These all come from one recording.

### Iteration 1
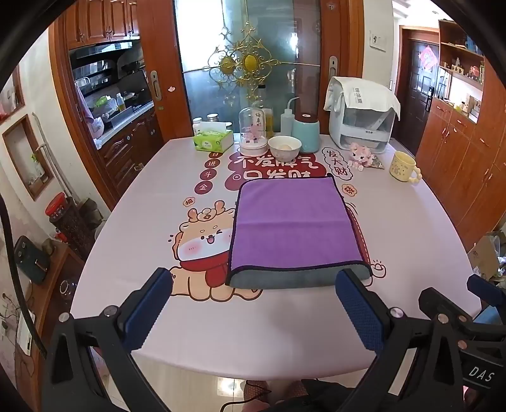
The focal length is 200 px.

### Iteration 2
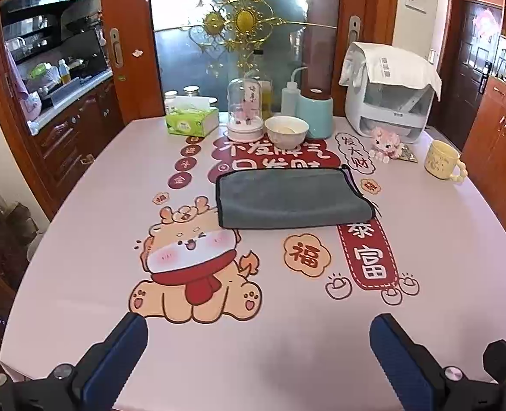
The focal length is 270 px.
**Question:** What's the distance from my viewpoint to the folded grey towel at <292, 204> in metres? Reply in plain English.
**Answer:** The distance between the lens and the folded grey towel at <292, 204> is 0.510 metres.

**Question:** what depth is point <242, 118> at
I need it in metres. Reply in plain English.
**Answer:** In camera coordinates, point <242, 118> has a depth of 0.714 metres.

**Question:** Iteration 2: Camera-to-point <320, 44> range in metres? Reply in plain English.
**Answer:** Point <320, 44> is at a depth of 0.758 metres.

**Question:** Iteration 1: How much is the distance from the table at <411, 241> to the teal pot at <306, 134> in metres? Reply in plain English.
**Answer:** Going straight from the table at <411, 241> to the teal pot at <306, 134> covers 0.490 metres.

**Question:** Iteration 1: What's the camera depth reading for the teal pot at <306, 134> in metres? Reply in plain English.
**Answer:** The camera's distance to the teal pot at <306, 134> comes out to 0.627 metres.

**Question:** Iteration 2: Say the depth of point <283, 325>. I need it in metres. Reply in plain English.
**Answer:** The z-distance from the camera to point <283, 325> is 0.343 metres.

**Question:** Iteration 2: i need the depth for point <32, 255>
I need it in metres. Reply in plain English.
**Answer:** From where the picture was taken, point <32, 255> is about 1.135 metres away.

